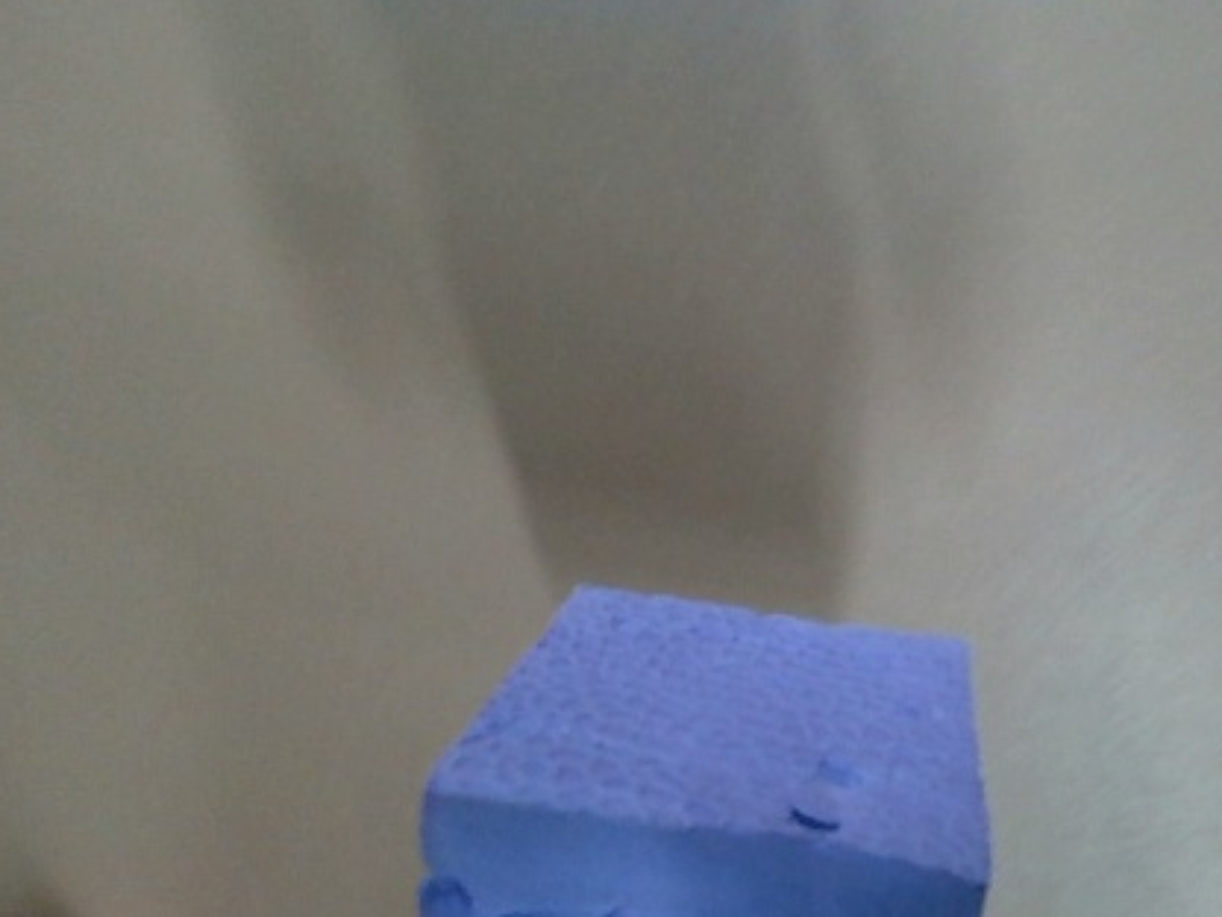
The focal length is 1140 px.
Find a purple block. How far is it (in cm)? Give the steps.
Pixel: (703, 830)
Opposite edges: (424, 908), (979, 908)
Apparent span = 979 − 424 = 555 px
Real span ≈ 5.8 cm
Distance from the camera = focal length × real span / apparent span = 1140 × 5.8 / 555 = 11.9 cm
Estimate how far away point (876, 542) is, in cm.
23.7
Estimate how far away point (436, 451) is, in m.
0.24
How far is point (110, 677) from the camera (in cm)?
26.9
